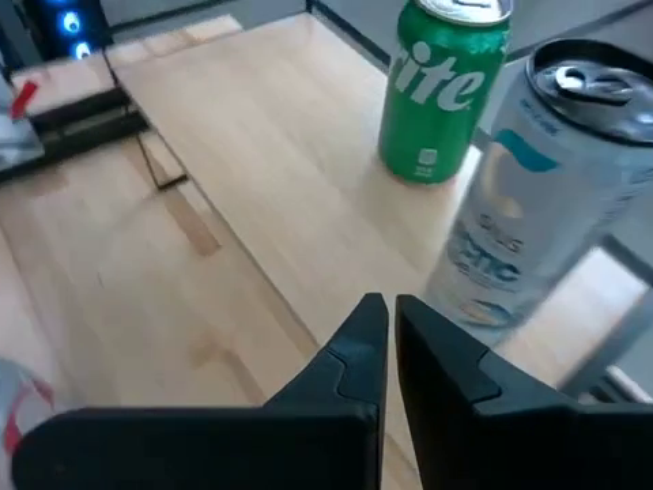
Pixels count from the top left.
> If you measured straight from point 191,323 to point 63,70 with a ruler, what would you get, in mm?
It comes to 428mm.
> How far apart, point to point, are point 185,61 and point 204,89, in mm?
Approximately 41mm.
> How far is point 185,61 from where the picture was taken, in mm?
I'd say 387mm.
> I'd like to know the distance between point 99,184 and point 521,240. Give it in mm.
Roughly 472mm in a straight line.
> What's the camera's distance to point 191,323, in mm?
About 407mm from the camera.
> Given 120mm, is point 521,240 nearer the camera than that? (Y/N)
N
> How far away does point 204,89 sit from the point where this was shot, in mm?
Depth: 369mm.
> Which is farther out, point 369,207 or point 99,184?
Point 99,184, it's more distant.
